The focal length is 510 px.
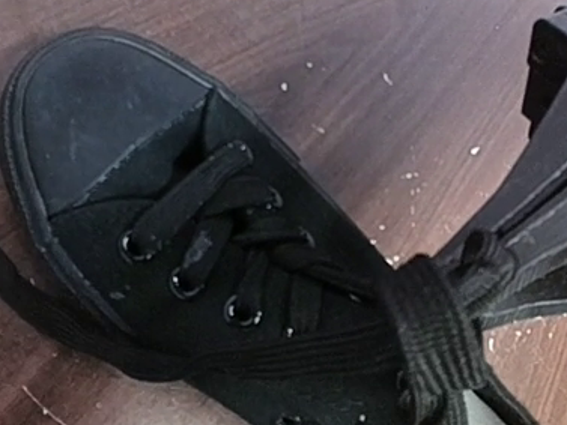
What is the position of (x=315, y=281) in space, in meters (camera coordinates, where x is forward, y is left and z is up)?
(0.138, -0.009, -0.019)

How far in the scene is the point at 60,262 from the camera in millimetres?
127

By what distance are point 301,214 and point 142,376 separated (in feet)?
0.227

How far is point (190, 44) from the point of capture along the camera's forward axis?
0.206m

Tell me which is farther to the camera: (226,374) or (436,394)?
(226,374)

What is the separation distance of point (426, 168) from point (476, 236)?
15.4 cm

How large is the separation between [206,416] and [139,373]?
0.037 meters

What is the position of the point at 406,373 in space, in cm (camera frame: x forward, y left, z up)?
(9.0, -2.3, -3.0)

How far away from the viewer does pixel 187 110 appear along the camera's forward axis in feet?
0.475

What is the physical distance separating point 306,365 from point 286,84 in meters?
0.140

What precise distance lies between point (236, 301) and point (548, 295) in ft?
0.271

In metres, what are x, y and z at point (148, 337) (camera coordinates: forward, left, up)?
(0.131, 0.037, -0.034)

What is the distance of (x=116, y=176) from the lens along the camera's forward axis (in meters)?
0.129

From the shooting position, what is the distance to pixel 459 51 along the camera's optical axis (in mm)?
304

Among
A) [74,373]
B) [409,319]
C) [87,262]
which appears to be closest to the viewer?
[409,319]

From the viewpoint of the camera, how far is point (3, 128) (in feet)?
0.410

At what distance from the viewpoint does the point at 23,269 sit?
0.149m

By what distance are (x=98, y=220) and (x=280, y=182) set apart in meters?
0.059

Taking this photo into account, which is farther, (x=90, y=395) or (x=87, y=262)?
(x=90, y=395)

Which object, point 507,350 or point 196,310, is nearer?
point 196,310

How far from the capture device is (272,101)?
21.8 cm

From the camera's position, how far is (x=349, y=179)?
225 mm

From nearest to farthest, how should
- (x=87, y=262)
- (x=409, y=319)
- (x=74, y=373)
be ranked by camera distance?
(x=409, y=319)
(x=87, y=262)
(x=74, y=373)
